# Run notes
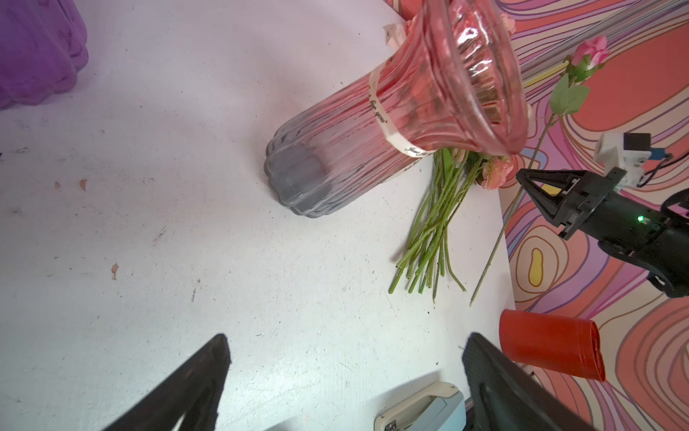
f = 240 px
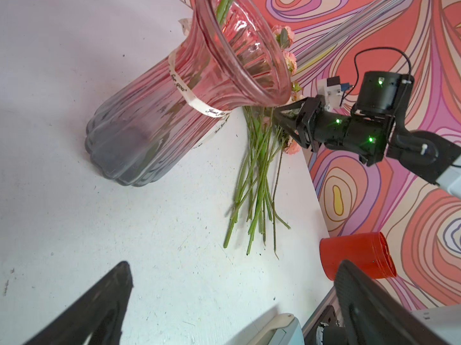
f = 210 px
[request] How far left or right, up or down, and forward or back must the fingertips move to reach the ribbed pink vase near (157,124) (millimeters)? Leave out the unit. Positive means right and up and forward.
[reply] -65, 25, 117
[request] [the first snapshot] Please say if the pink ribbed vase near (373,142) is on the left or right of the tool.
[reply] right
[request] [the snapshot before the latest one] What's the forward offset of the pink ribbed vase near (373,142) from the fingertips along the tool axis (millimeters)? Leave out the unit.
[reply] 105
